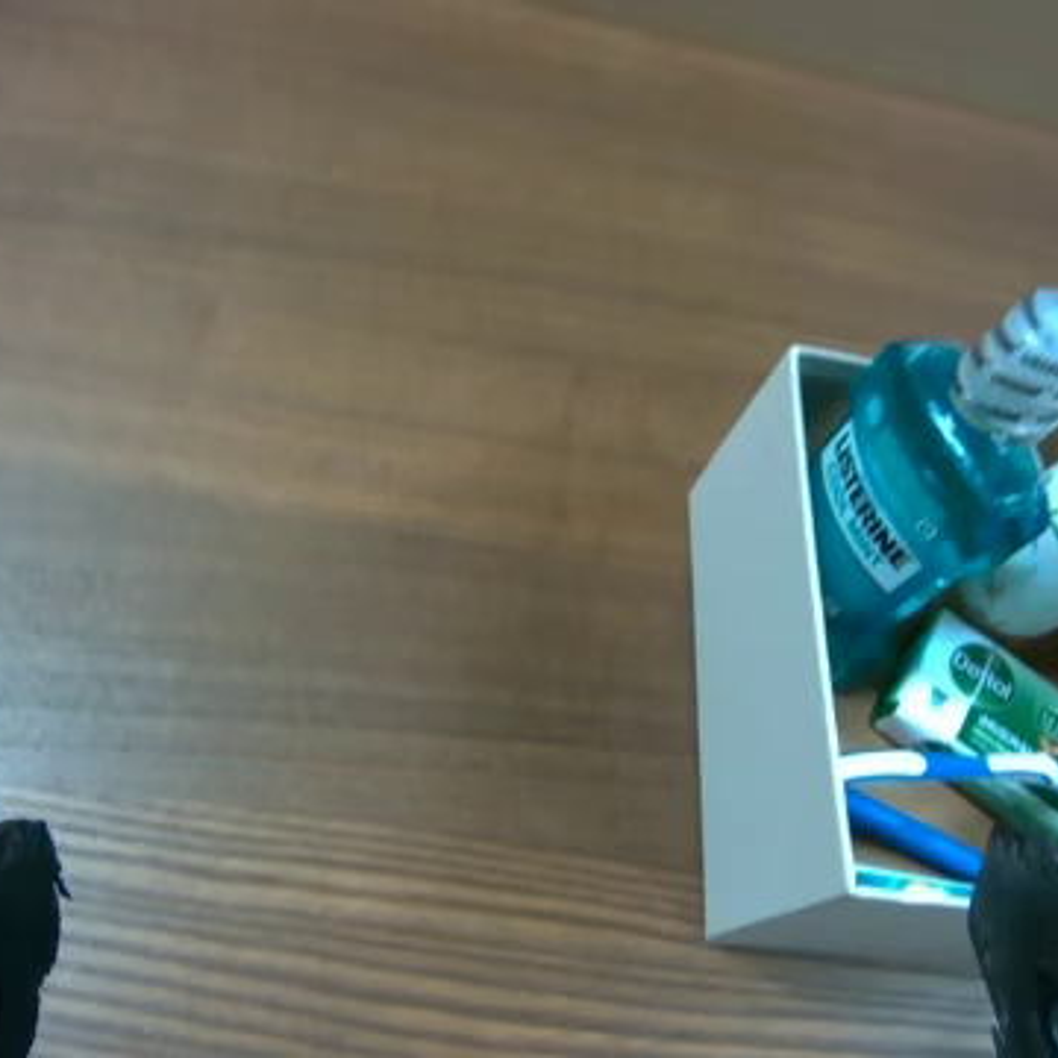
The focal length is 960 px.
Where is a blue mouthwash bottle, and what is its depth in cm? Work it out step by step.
Position in the image: (927, 465)
Endpoints: (863, 374), (1013, 551)
Size in pixels = √((1013 - 863)² + (551 - 374)²) = 232 px
True size ≈ 7.2 cm
Distance = focal length · true size / size in pixels = 960 · 7.2 / 232 = 29.8 cm
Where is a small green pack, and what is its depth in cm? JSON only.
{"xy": [968, 703], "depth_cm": 36.3}
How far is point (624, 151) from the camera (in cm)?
53.2
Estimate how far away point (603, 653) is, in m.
0.375
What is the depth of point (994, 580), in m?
0.377
